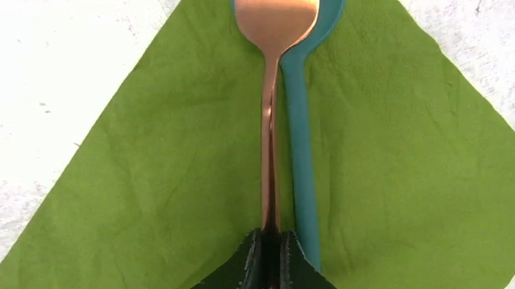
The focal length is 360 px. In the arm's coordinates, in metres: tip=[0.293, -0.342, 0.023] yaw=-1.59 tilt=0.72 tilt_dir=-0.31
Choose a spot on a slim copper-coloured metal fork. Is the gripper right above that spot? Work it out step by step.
Slim copper-coloured metal fork: pixel (277, 15)
Where the gripper would land: (274, 234)
Error right in the picture ~ -0.001 m
Error up in the picture ~ 0.085 m
Picture right, in the arm's axes = (cos(yaw), sin(yaw)) = (cos(-1.59), sin(-1.59)) = (-0.019, -1.000)
Picture up, in the arm's axes = (-sin(yaw), cos(yaw)) = (1.000, -0.019)
Move = error right * picture right + error up * picture up = -0.001 * (-0.019, -1.000) + 0.085 * (1.000, -0.019) = (0.085, -0.001) m
Target = tip + move = (0.293, -0.342) + (0.085, -0.001) = (0.378, -0.343) m
Distance to move = sqrt(0.085**2 + (-0.001)**2) = 0.085 m
Lined up (within 0.02 m)? 0.085 >= 0.02, so no
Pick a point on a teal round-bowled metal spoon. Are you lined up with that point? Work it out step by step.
Teal round-bowled metal spoon: pixel (291, 65)
Where the gripper would land: (274, 234)
Error right in the picture ~ 0.005 m
Error up in the picture ~ 0.068 m
Picture right, in the arm's axes = (cos(yaw), sin(yaw)) = (cos(-1.59), sin(-1.59)) = (-0.019, -1.000)
Picture up, in the arm's axes = (-sin(yaw), cos(yaw)) = (1.000, -0.019)
Move = error right * picture right + error up * picture up = 0.005 * (-0.019, -1.000) + 0.068 * (1.000, -0.019) = (0.068, -0.006) m
Target = tip + move = (0.293, -0.342) + (0.068, -0.006) = (0.361, -0.348) m
Distance to move = sqrt(0.068**2 + (-0.006)**2) = 0.068 m
Lined up (within 0.02 m)? 0.068 >= 0.02, so no
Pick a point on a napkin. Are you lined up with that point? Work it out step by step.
Napkin: pixel (437, 201)
Where the gripper would land: (274, 234)
Error right in the picture ~ 0.078 m
Error up in the picture ~ 0.011 m
Picture right, in the arm's axes = (cos(yaw), sin(yaw)) = (cos(-1.59), sin(-1.59)) = (-0.019, -1.000)
Picture up, in the arm's axes = (-sin(yaw), cos(yaw)) = (1.000, -0.019)
Move = error right * picture right + error up * picture up = 0.078 * (-0.019, -1.000) + 0.011 * (1.000, -0.019) = (0.010, -0.078) m
Target = tip + move = (0.293, -0.342) + (0.010, -0.078) = (0.303, -0.420) m
Distance to move = sqrt(0.010**2 + (-0.078)**2) = 0.079 m
Lined up (within 0.02 m)? 0.079 >= 0.02, so no
